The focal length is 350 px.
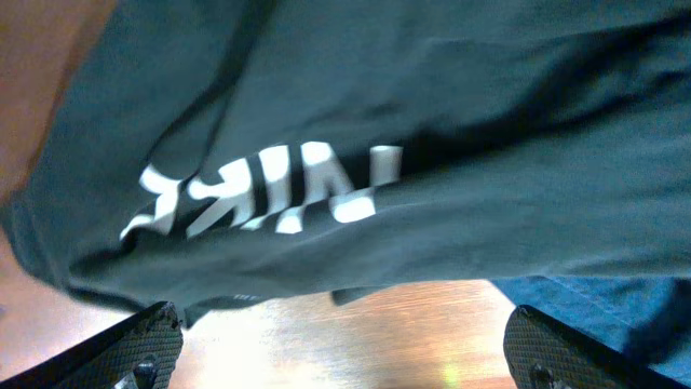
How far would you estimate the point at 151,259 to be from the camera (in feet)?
0.96

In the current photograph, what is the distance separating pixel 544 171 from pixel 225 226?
0.23m

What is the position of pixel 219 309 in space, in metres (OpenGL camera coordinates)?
(-0.119, -0.112, -0.337)

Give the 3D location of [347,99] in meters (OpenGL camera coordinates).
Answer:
(0.003, 0.061, -0.230)

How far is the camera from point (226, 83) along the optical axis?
0.23 metres

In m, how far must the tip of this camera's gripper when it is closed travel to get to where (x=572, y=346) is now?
0.05

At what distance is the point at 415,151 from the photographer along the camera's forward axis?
242 mm

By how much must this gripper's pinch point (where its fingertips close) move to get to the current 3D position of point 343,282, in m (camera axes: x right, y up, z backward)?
(0.001, -0.039, -0.195)

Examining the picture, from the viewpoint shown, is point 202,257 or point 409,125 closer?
point 409,125

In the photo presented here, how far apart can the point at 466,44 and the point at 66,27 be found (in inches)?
10.63

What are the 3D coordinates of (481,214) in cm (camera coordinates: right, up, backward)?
(9.8, -1.5, -24.6)

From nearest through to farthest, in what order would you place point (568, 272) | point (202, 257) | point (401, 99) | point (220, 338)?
point (401, 99) < point (568, 272) < point (202, 257) < point (220, 338)

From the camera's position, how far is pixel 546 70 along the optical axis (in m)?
0.21

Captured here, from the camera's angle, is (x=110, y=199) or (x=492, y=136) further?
(x=110, y=199)

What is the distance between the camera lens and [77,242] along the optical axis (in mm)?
308

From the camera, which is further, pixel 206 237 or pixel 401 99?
pixel 206 237

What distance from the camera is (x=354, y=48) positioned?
21.1 cm

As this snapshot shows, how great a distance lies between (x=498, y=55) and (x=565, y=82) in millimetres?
44

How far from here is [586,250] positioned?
24.4 cm

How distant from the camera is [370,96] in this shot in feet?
0.75

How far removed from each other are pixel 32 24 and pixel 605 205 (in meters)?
0.41

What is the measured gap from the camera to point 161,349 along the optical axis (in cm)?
8.6

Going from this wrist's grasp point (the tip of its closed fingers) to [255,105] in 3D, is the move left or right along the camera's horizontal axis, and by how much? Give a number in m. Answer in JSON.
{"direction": "left", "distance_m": 0.057}

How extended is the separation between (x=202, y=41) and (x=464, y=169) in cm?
19.2

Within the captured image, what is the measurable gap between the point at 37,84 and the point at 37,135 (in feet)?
0.15

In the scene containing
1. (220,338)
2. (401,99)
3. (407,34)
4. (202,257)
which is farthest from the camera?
(220,338)

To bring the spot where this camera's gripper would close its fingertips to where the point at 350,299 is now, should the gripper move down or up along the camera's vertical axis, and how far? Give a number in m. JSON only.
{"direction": "down", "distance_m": 0.057}
